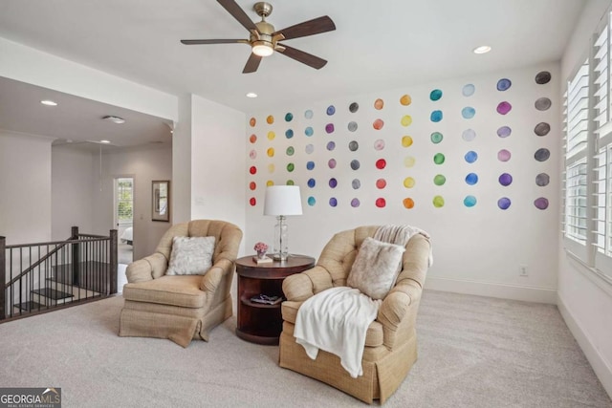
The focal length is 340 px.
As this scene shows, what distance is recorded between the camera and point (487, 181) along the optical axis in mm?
3934

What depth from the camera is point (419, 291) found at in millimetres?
2160

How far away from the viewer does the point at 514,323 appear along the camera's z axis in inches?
123

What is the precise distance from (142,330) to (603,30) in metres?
3.89

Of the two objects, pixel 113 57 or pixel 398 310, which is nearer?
pixel 398 310

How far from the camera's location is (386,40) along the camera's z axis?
3119 millimetres

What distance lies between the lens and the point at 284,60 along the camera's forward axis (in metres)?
3.59

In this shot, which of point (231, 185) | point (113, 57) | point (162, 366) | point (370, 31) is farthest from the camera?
point (231, 185)

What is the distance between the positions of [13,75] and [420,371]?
14.2 ft

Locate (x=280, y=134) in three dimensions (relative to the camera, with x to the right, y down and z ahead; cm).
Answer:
(-40, -111, 538)

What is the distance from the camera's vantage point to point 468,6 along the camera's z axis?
258 cm

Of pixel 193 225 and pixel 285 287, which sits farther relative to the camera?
pixel 193 225

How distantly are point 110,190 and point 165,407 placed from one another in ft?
24.9

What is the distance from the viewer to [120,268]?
20.8 feet

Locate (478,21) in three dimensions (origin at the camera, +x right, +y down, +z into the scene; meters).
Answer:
(1.43, -1.51, 2.80)

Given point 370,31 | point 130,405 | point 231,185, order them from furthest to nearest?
point 231,185 → point 370,31 → point 130,405

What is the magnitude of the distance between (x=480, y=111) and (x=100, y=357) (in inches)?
174

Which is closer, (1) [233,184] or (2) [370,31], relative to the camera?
(2) [370,31]

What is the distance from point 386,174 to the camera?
178 inches

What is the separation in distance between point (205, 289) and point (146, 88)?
3063mm

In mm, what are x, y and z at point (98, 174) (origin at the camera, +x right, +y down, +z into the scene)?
(-5161, -736, 8367)

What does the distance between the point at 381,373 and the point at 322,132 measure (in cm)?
371

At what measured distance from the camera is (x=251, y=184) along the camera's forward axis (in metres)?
5.63
